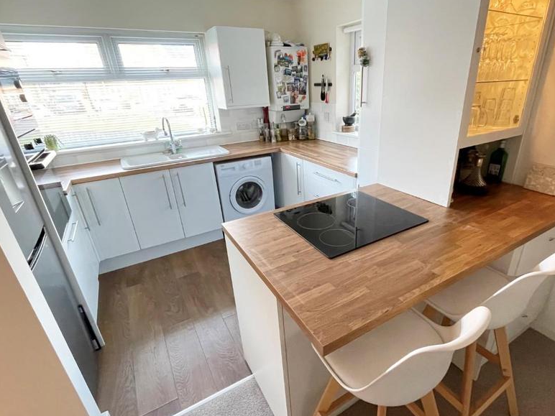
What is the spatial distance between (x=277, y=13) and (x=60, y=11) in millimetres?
1975

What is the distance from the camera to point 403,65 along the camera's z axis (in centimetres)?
140

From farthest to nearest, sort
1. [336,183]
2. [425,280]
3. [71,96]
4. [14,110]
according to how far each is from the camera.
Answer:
[71,96] → [336,183] → [14,110] → [425,280]

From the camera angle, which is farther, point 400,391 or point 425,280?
point 425,280

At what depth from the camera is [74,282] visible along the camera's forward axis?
176 centimetres

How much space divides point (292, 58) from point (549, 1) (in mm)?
2394

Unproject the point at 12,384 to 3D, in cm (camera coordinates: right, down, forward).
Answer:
(-91, 62, 112)

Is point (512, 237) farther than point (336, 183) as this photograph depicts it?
No

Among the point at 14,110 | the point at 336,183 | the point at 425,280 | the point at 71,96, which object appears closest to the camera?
the point at 425,280

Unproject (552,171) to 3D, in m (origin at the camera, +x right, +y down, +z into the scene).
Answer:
(1.43, -0.19, 1.38)

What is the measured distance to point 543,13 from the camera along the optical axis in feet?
4.08

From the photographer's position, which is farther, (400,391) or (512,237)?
(512,237)

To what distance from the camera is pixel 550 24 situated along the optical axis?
1252mm

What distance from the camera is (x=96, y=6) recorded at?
8.98 ft

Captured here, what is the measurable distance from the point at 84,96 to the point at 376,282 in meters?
3.19

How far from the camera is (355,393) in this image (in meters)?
0.76

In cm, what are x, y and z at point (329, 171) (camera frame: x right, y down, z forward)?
(46, -30, 244)

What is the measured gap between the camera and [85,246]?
237 centimetres

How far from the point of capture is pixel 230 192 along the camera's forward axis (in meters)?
3.09

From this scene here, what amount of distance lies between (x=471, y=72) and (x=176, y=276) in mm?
2553

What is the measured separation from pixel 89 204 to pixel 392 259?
2462 mm

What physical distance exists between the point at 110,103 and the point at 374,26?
2556mm

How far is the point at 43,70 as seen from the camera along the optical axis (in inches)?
109
